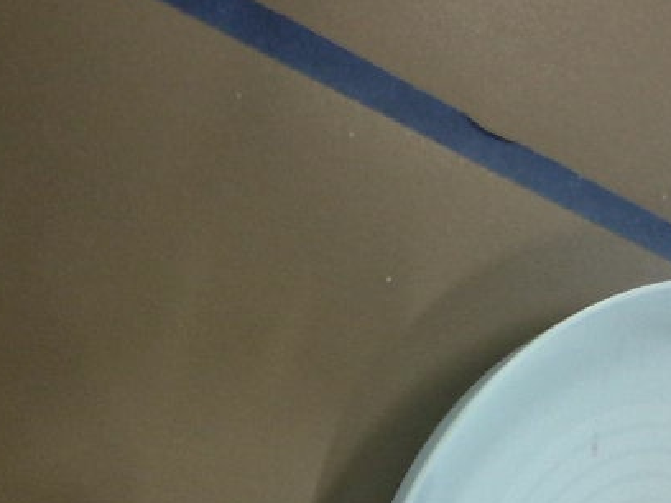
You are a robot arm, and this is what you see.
Operator: Report the depth value at the spot at <157, 178>. Use cm. No need to be exact.
Robot: 17 cm
Operator: Quick one: depth of the spot at <249, 89>? Use cm. No need to be exact.
Robot: 17 cm
Operator: What's the range from the camera to the spot at <310, 319>? Use cm. No need to be exact.
Robot: 18 cm
Operator: In the actual world, the spot at <249, 89> is how far from the spot at <157, 178>? Use cm. No need to be exact.
Robot: 3 cm
Operator: please estimate depth for the spot at <522, 475>
Use cm. No need to be exact.
Robot: 19 cm
Operator: Say the depth of the spot at <512, 459>. Use cm. No need to be exact.
Robot: 19 cm
Operator: what depth is the spot at <165, 272> at
Use cm. No need to be exact.
Robot: 17 cm
